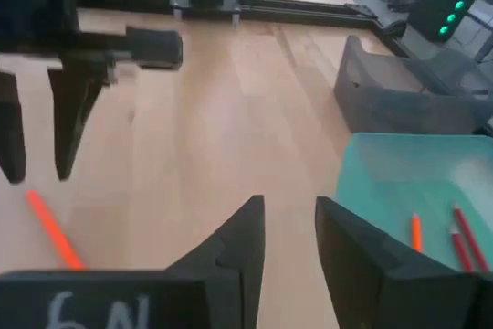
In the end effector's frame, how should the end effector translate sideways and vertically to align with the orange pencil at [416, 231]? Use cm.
right: 14.5 cm; down: 11.8 cm
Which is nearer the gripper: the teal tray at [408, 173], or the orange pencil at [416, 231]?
the orange pencil
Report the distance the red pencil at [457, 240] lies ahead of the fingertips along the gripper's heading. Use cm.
16.2 cm
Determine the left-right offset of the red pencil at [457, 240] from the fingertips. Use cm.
right: 19.0 cm
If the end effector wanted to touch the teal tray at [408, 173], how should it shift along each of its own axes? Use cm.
right: 15.8 cm; down: 7.9 cm; forward: 22.6 cm
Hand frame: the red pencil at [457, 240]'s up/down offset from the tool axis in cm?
down: 12.8 cm
